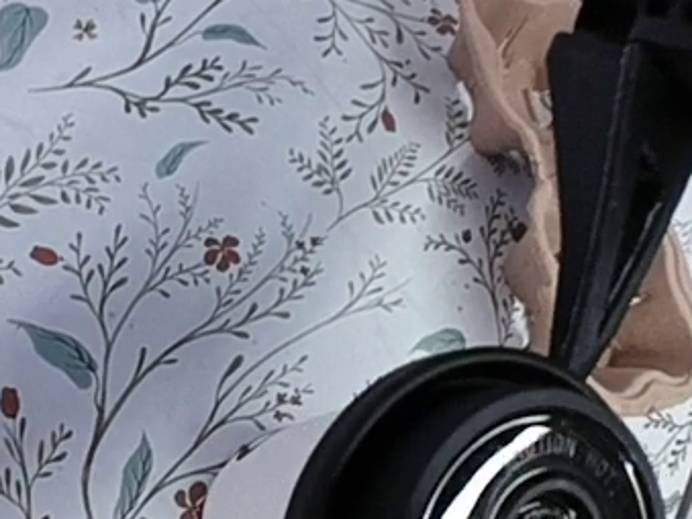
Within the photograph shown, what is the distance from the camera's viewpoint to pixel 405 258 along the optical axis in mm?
279

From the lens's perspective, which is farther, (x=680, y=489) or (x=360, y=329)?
(x=680, y=489)

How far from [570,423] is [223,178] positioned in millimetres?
164

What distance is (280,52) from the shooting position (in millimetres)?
285

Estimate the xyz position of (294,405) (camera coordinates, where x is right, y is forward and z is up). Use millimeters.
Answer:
(-17, 237, -51)

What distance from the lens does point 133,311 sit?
8.71 inches

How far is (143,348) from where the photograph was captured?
21.9 centimetres

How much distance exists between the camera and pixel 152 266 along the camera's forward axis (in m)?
0.229

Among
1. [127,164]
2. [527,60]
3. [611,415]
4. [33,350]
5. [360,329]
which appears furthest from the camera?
[527,60]

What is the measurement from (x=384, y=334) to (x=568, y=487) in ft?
0.462

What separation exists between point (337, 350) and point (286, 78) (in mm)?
114

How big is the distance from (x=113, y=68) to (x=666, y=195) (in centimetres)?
19.7

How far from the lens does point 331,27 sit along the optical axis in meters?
0.304

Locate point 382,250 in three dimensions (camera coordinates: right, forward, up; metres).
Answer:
(0.015, 0.276, 0.004)

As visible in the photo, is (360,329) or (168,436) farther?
(360,329)

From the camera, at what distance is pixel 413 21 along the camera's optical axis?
331 mm

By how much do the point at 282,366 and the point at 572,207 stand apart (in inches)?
5.06

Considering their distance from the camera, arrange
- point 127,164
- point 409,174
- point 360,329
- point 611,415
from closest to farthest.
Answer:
1. point 611,415
2. point 127,164
3. point 360,329
4. point 409,174

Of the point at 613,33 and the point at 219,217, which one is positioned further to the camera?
the point at 219,217

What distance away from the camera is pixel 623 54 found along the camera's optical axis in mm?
130

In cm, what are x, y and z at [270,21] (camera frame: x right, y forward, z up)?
(-3.3, 28.8, 10.3)

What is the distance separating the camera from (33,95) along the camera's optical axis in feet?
0.745

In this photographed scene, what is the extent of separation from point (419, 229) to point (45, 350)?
0.510 feet
